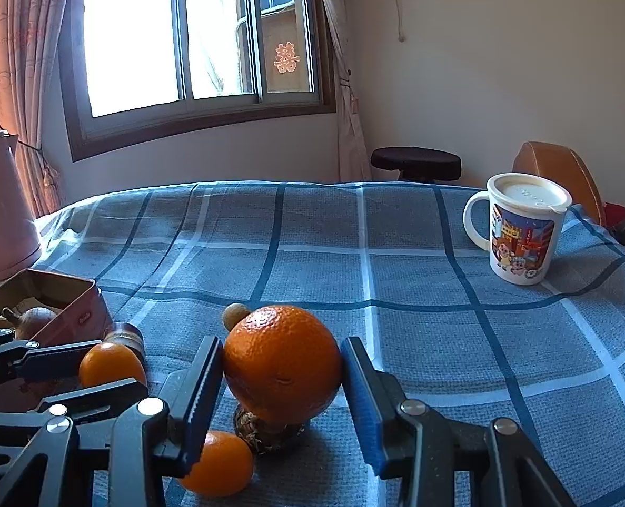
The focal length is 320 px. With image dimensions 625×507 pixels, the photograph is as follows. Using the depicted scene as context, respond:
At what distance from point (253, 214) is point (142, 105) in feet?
4.038

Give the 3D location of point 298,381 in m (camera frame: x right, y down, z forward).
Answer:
(-0.004, 0.041, 0.098)

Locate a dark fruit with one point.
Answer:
[270,433]

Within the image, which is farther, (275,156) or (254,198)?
(275,156)

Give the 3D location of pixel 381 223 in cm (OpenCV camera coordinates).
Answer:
(8.4, -3.6, 38.7)

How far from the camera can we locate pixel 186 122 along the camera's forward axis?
1.337 m

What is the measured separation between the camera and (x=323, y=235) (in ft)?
1.272

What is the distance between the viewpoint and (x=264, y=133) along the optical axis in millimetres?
1771

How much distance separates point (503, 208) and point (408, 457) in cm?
28.5

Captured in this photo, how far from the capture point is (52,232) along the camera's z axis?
0.442m

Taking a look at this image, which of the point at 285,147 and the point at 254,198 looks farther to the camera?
the point at 285,147

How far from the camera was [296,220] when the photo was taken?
400 millimetres

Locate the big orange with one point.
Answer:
(283, 364)

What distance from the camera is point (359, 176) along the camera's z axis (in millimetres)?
2421

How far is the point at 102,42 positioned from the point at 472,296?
5.040 ft

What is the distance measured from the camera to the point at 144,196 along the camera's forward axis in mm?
446

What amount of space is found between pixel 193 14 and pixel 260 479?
6.072 feet

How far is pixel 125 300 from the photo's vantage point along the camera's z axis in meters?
0.290

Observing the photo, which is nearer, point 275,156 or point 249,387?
point 249,387
